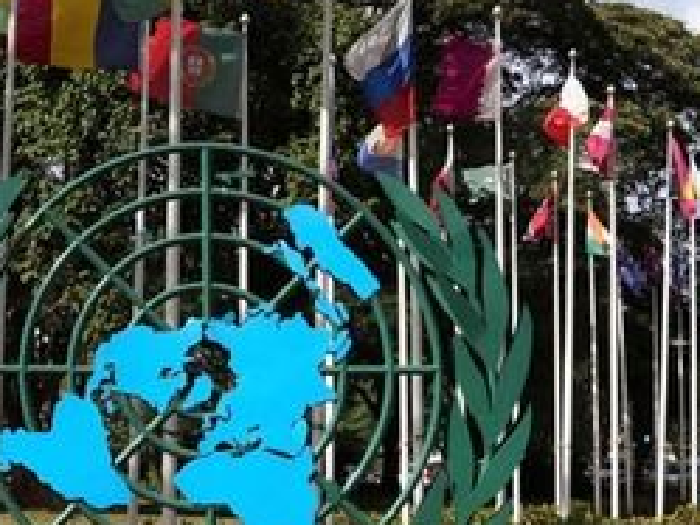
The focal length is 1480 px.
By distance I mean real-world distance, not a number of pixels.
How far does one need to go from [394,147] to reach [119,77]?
4.25m

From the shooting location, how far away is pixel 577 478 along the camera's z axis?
47325 millimetres

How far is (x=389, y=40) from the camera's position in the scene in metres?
16.6

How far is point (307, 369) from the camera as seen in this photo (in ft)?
20.5

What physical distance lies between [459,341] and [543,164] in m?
27.4

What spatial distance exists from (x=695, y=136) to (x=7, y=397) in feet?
70.6

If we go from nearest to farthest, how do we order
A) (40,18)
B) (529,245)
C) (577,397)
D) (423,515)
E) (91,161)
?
(423,515)
(40,18)
(91,161)
(529,245)
(577,397)

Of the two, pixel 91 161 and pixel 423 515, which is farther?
pixel 91 161

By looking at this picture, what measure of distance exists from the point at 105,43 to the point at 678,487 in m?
37.1

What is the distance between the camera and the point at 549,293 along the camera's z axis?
3585cm

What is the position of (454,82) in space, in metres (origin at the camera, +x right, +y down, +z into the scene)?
(1.31, -2.27, 18.92)

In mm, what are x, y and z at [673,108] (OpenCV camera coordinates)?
(7970, -3808, 37188)

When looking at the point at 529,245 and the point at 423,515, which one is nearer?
the point at 423,515

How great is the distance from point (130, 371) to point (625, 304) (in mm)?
36200

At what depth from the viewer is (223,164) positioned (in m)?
21.6

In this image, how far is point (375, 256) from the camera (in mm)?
25179

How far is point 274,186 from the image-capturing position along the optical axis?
20.9 metres

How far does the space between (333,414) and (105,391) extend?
53.8 inches

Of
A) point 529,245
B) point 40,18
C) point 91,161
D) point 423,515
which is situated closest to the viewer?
point 423,515

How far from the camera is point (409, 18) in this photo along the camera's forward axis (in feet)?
54.7

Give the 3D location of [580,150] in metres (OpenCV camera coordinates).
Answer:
(4.57, -2.23, 29.80)
